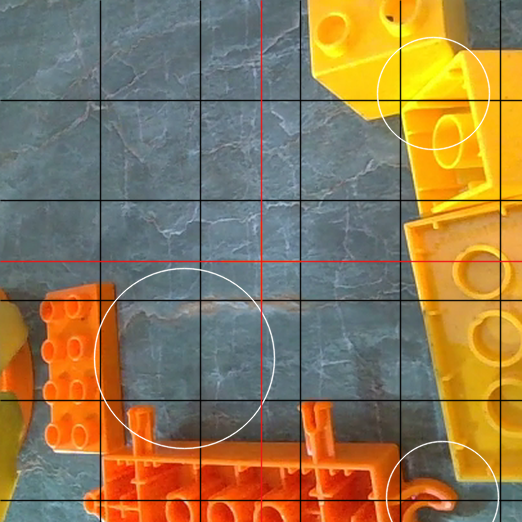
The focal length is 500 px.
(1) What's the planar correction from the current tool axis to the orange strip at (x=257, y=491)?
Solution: 0.5 cm left and 6.0 cm down
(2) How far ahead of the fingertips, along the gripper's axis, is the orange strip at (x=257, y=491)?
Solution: around 2.9 cm
